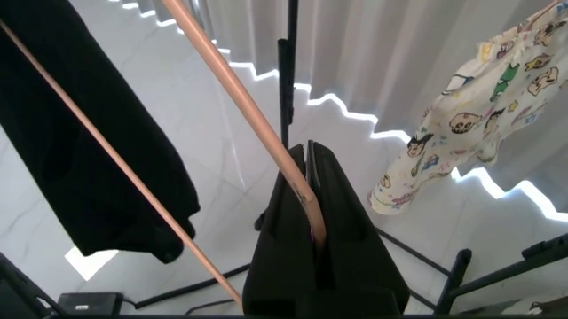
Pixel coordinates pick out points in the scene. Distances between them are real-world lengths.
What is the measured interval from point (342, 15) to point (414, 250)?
3.259ft

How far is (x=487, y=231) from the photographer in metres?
1.123

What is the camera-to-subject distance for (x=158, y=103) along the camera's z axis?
1.539 metres

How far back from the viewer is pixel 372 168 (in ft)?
4.333

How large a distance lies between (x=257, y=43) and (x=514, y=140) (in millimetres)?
1262

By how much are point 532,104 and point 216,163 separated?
1124mm

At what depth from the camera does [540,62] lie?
40.4 cm

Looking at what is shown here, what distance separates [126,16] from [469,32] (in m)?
2.083

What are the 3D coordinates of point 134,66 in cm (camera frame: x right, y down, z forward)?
(-88.0, -55.2, 169.9)

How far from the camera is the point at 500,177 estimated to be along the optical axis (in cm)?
122.3

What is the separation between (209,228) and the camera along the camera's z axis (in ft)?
3.798

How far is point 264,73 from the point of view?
5.472ft

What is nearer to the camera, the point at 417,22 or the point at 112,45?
the point at 417,22

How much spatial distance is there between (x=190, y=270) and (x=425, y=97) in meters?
1.185

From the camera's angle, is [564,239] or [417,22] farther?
[417,22]

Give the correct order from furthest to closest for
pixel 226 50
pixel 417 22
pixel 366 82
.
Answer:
pixel 226 50
pixel 366 82
pixel 417 22

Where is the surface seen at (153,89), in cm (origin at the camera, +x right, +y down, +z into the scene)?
(-71.3, -38.7, 159.3)

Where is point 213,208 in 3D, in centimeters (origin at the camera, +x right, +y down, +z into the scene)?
(-28.7, 20.9, 120.5)

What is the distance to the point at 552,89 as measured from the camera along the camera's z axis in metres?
0.485

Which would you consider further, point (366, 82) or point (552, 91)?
point (366, 82)

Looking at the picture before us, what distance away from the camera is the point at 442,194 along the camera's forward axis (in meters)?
1.222

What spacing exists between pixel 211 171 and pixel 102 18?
154.5 cm

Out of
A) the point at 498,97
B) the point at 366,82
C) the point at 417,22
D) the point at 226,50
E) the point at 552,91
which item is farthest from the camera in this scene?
the point at 226,50
